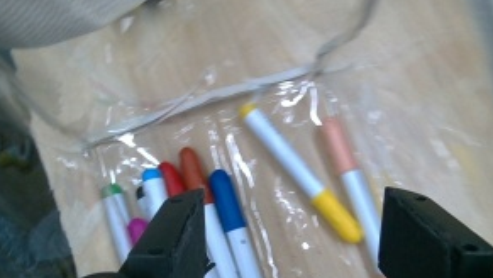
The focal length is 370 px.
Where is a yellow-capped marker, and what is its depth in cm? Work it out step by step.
Position in the image: (326, 202)
Endpoints: (244, 107), (358, 241)
Size in pixels = sqrt((358 - 244)^2 + (241 - 107)^2) = 176 px
Real size ≈ 13.7 cm
Depth = focal length * real size / size in pixels = 370 * 13.7 / 176 = 28.8 cm
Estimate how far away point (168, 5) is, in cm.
31.2
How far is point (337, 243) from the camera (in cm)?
28.5
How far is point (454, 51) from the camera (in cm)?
32.7
